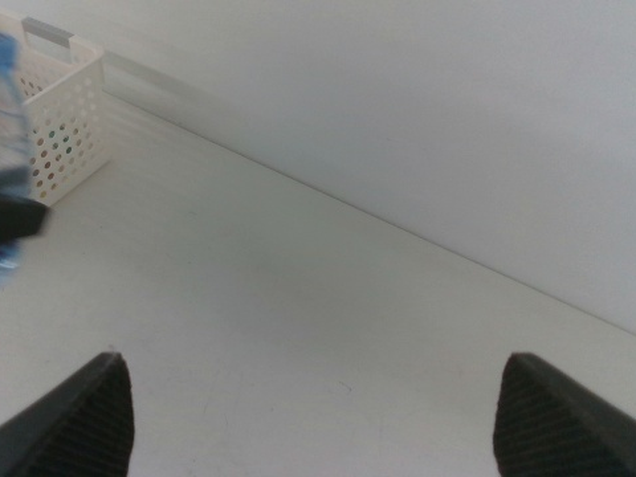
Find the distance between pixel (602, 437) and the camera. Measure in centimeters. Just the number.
8.7

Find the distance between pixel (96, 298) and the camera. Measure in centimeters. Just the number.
58.0

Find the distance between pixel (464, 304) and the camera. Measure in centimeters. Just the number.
62.4

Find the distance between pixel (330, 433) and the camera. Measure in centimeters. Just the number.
50.8

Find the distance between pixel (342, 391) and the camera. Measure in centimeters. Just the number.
53.7

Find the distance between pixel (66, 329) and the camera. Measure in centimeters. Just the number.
55.1

